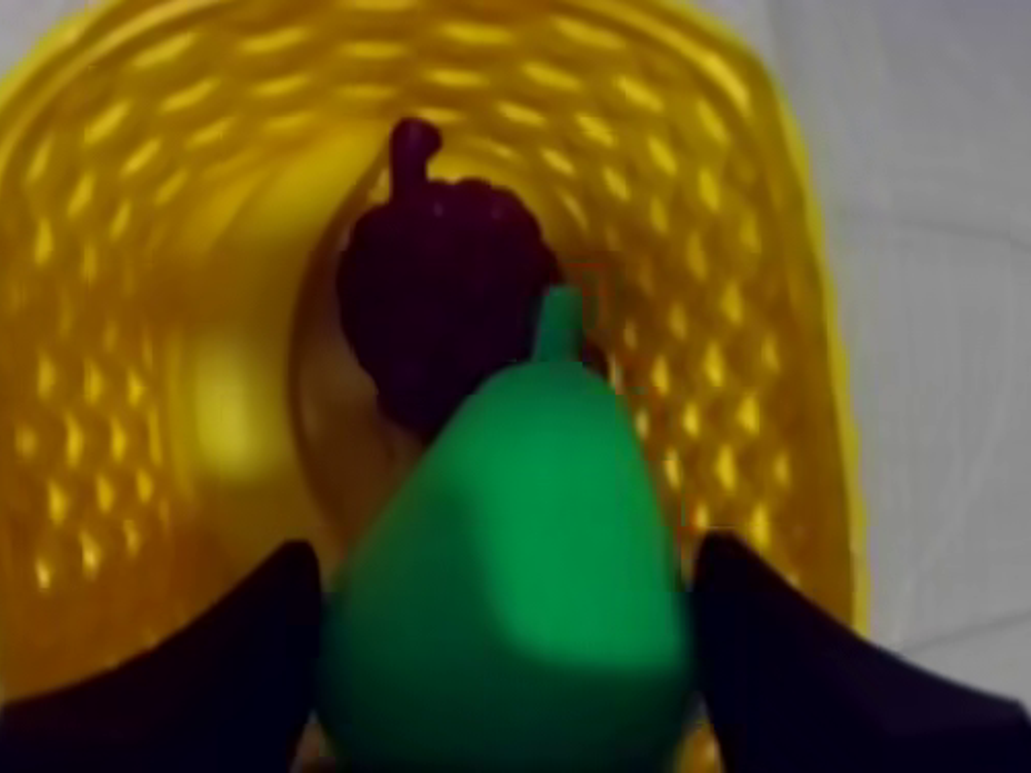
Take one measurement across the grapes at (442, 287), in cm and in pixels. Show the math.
True size ≈ 6.9 cm
Edge pixels: (389, 418), (485, 182)
Size in pixels = √((485 - 389)² + (418 - 182)²) = 255 px
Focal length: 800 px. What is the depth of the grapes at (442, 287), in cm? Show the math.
Depth = focal length × true size / size in pixels = 800 × 6.9 / 255 = 21.6 cm
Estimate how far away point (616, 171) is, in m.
0.223
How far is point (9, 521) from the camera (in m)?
0.126
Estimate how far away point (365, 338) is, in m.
0.208
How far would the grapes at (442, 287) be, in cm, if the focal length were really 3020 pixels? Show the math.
Depth = focal length × true size / size in pixels = 3020 × 6.9 / 255 = 81.7 cm
